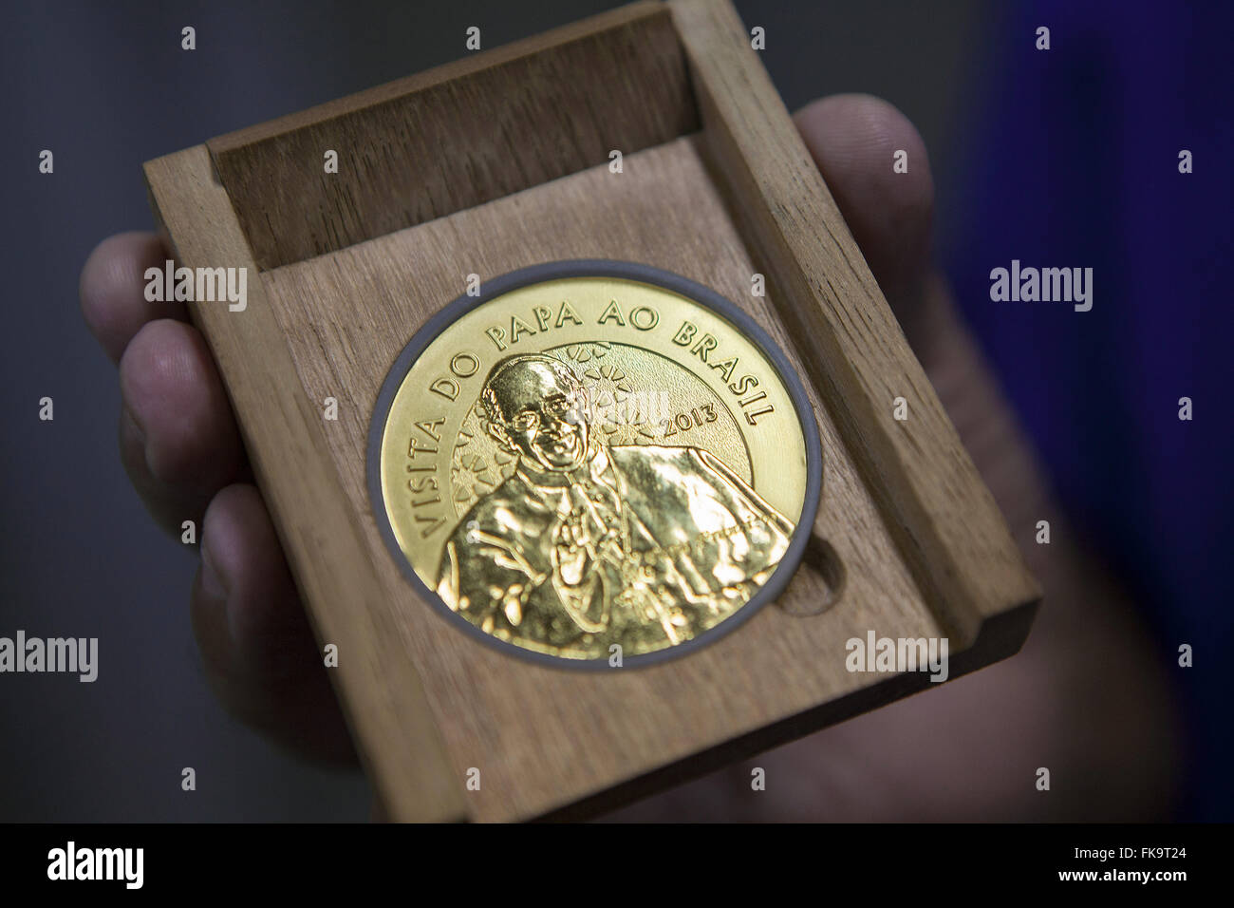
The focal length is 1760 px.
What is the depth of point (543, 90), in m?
0.26
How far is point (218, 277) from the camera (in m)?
0.24
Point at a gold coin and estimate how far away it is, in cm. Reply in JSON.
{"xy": [595, 463], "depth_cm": 24.2}
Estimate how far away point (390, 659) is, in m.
0.22
